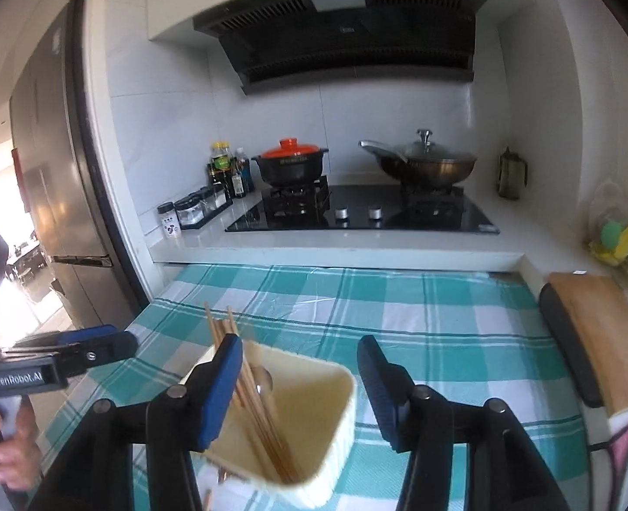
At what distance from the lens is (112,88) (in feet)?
1.629

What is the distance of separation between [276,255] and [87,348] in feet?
1.724

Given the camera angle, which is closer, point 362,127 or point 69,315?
point 362,127

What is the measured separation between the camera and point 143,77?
60.2 cm

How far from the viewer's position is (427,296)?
490mm

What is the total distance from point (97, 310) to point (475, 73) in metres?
1.979

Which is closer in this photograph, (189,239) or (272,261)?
(272,261)

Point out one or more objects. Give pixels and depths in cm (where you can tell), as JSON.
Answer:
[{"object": "steel fridge", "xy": [50, 185]}, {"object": "chopsticks", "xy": [259, 407], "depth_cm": 23.9}, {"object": "spoon", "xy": [264, 381], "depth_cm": 26.5}, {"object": "lidded wok", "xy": [425, 163], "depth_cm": 61.7}, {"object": "wooden cutting board", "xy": [599, 337]}, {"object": "white counter", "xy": [346, 246], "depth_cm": 59.4}]

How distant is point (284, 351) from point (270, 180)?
2.204 feet

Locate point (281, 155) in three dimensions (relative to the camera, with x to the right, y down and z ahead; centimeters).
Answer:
(-9.3, -29.7, 75.5)

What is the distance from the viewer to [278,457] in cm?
21.6

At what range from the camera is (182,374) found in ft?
1.225

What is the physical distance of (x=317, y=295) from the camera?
53.5 cm

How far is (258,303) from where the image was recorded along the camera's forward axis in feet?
1.741

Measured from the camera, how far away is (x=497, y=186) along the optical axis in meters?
0.903

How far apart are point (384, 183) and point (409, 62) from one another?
1.639 ft

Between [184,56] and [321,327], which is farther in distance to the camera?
[184,56]

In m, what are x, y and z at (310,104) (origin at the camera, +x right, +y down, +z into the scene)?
(-0.008, -0.614, 0.963)
